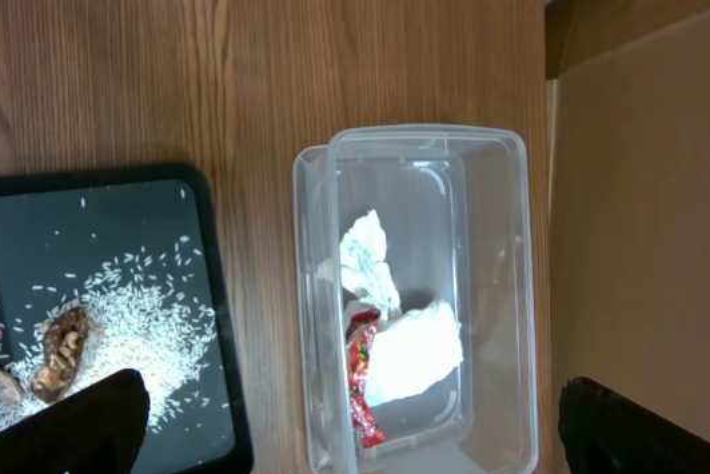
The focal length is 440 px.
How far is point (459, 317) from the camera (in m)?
0.478
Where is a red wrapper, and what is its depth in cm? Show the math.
Pixel: (365, 321)
Edge pixels: (362, 313), (368, 448)
Apparent size = √((368 - 362)² + (448 - 313)²) = 135 px
Real size ≈ 12.7 cm
Distance = focal length · real size / apparent size = 440 · 12.7 / 135 = 41.4 cm
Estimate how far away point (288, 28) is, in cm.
40.2
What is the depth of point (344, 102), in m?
0.426
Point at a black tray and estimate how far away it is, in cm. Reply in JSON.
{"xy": [36, 227], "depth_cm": 32.5}
